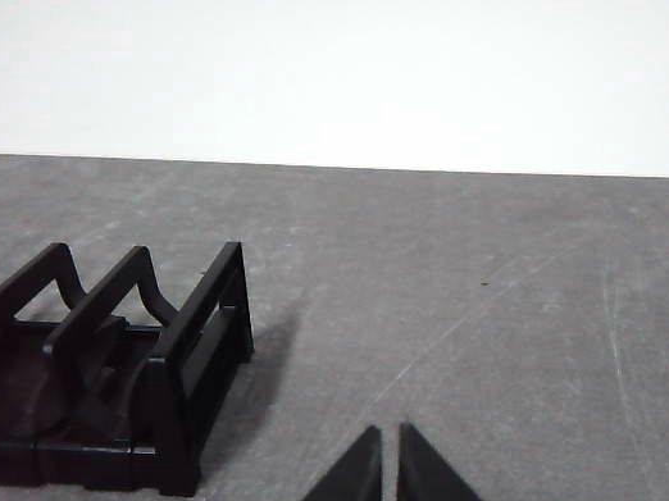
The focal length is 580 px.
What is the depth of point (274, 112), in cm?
70.1
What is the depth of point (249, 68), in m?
0.678
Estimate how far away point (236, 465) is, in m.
0.291
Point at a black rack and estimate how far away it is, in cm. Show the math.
Position in the image: (94, 400)
Opposite edges: (110, 269), (110, 488)
Apparent size = 488 - 269 = 219 px
Physical size ≈ 10.8 cm
Distance = focal length · physical size / apparent size = 580 · 10.8 / 219 = 28.6 cm
